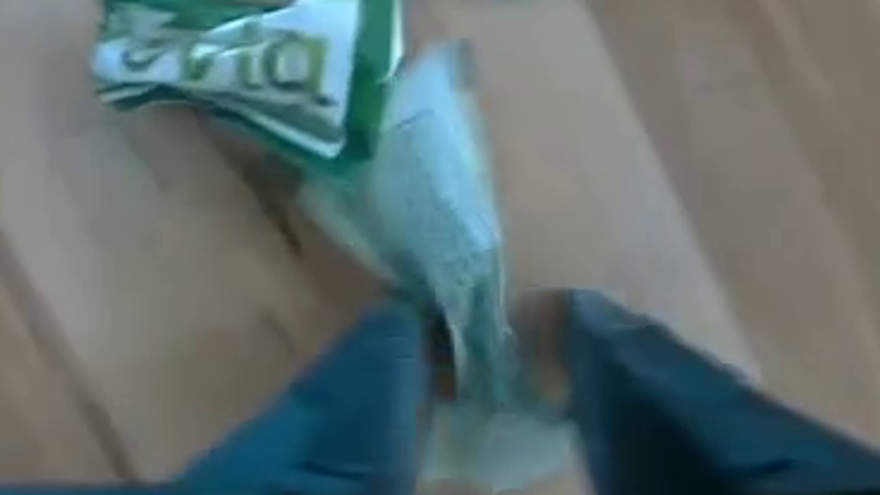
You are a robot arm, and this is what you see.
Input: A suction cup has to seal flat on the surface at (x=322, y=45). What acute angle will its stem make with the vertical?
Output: 4 deg.
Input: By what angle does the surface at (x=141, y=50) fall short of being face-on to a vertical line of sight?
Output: 32 deg.
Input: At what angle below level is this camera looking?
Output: 79 deg.
